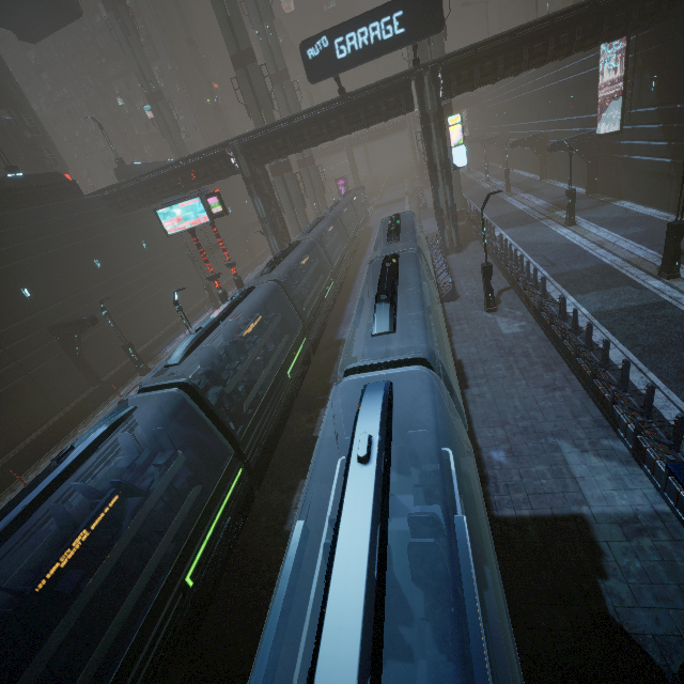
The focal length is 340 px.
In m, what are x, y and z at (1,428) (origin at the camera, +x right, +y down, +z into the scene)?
(-19.41, 4.91, 19.50)

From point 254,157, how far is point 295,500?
76.3 ft

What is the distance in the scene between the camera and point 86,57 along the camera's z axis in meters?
57.0

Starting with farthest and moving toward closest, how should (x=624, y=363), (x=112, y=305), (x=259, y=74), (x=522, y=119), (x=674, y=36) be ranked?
(x=522, y=119)
(x=259, y=74)
(x=112, y=305)
(x=674, y=36)
(x=624, y=363)

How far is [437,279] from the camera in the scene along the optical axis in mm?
22734

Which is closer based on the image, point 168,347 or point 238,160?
point 238,160

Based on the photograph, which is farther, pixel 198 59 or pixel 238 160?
pixel 198 59

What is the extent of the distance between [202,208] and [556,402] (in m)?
19.2

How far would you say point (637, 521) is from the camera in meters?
7.70

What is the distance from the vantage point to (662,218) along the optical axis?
69.4 ft

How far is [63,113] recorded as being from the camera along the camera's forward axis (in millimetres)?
63094

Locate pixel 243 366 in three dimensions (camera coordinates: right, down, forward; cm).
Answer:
(-354, 86, 1226)

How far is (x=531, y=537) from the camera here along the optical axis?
8.05 m

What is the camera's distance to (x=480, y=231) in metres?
26.0

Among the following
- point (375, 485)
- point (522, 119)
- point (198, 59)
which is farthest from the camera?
point (198, 59)

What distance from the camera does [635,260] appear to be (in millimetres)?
17688

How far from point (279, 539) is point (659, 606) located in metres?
9.39

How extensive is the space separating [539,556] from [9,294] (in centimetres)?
2921

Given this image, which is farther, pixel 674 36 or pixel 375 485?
pixel 674 36

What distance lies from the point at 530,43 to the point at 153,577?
29.8m

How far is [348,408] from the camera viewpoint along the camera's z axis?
764 cm

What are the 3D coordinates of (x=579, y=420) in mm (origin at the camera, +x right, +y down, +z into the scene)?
(7230, 2388, 10398)

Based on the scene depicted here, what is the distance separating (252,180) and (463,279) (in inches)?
679
